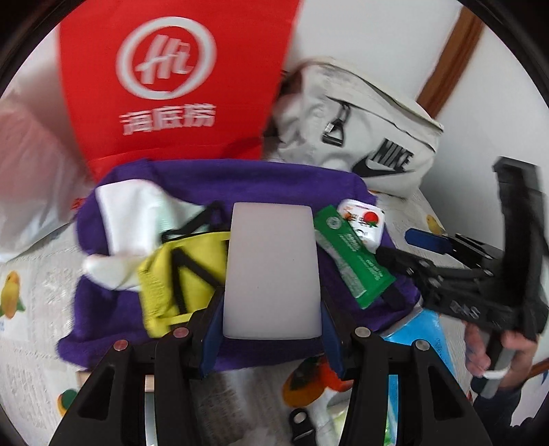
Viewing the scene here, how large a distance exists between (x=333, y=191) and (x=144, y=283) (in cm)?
24.9

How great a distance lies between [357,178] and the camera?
11.04 inches

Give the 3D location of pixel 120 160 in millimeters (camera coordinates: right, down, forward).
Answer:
(-172, -89, 185)

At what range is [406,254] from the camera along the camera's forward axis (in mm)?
146

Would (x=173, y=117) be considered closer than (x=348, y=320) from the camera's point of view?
No

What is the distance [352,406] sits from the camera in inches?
1.76

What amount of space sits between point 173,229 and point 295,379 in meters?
0.172

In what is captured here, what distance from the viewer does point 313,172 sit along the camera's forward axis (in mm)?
265

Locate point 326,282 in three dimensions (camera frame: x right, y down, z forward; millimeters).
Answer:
(59, 47, 215)

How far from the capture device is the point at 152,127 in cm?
16.9

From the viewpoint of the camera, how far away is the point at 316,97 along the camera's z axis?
0.229m

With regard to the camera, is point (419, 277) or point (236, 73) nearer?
point (419, 277)

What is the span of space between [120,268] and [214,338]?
9.9 cm

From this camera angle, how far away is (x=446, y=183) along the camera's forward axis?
423 mm

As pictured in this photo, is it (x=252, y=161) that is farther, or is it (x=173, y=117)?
(x=252, y=161)

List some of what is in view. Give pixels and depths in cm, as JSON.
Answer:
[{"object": "purple towel", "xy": [261, 185], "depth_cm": 25.7}, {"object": "white foam block", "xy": [271, 271], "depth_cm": 11.0}, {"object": "white glove", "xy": [127, 220], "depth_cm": 15.0}]

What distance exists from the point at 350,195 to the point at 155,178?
9.89 inches

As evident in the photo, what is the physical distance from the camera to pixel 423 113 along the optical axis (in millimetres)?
257
